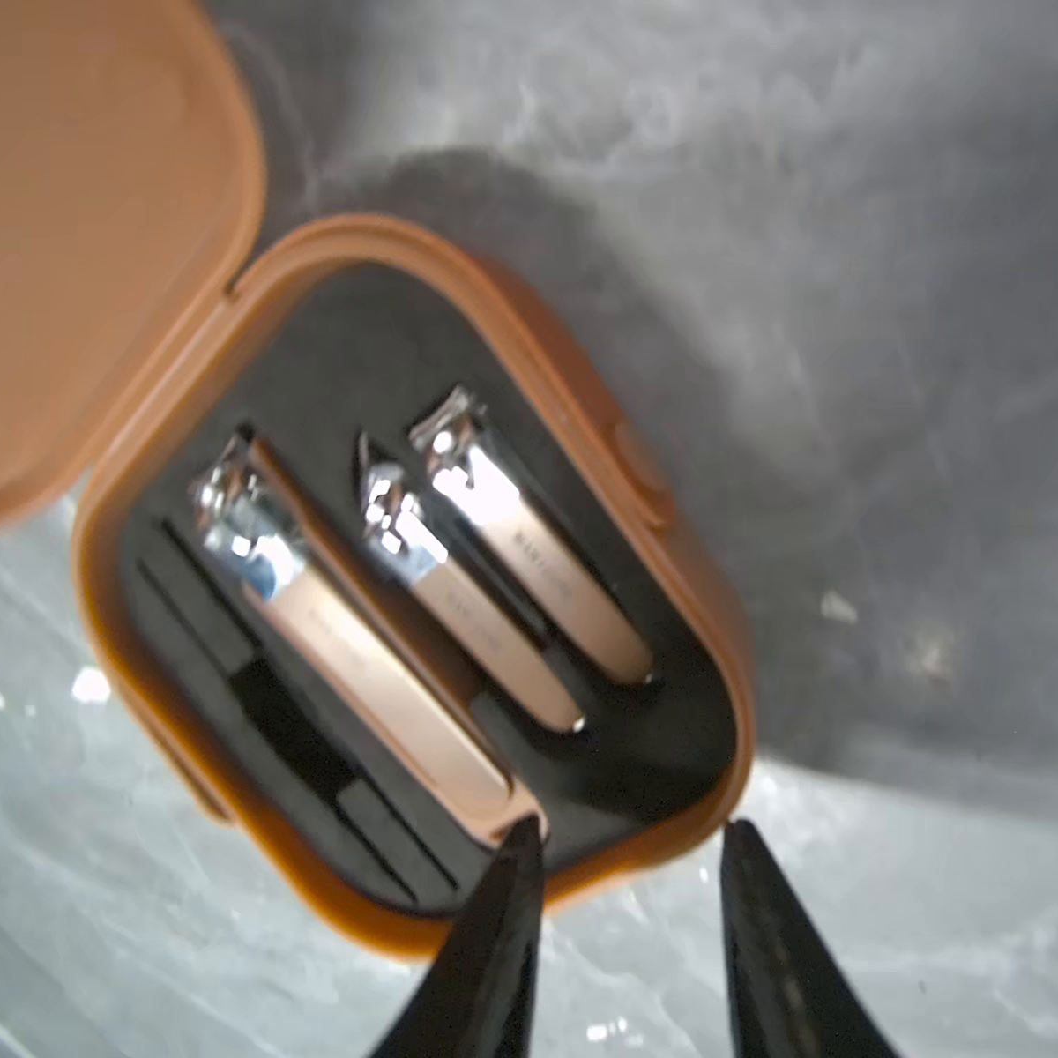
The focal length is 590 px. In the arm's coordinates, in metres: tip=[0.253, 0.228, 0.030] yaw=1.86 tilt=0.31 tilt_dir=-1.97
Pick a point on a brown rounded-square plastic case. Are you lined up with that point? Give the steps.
Brown rounded-square plastic case: at (7, 314)
Spot straight below the gripper: (619, 811)
Error right in the picture ≈ -0.091 m
Error up in the picture ≈ 0.077 m
Picture right, in the arm's axes = (cos(yaw), sin(yaw)) = (cos(1.86), sin(1.86)) = (-0.285, 0.958)
Picture up, in the arm's axes = (-sin(yaw), cos(yaw)) = (-0.958, -0.285)
Move = error right × picture right + error up × picture up = -0.091 × (-0.285, 0.958) + 0.077 × (-0.958, -0.285) = (-0.048, -0.109) m
Target = tip + move = (0.253, 0.228) + (-0.048, -0.109) = (0.205, 0.119) m
Distance to move = √((-0.048)² + (-0.109)²) = 0.119 m
Lined up (within 0.02 m)? 0.119 ≥ 0.02, so no
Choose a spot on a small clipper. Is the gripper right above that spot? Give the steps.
Small clipper: at (472, 468)
Spot straight below the gripper: (619, 811)
Error right in the picture ≈ -0.024 m
Error up in the picture ≈ 0.056 m
Picture right, in the arm's axes = (cos(yaw), sin(yaw)) = (cos(1.86), sin(1.86)) = (-0.285, 0.958)
Picture up, in the arm's axes = (-sin(yaw), cos(yaw)) = (-0.958, -0.285)
Move = error right × picture right + error up × picture up = -0.024 × (-0.285, 0.958) + 0.056 × (-0.958, -0.285) = (-0.047, -0.039) m
Target = tip + move = (0.253, 0.228) + (-0.047, -0.039) = (0.206, 0.189) m
Distance to move = √((-0.047)² + (-0.039)²) = 0.061 m
Lined up (within 0.02 m)? 0.061 ≥ 0.02, so no
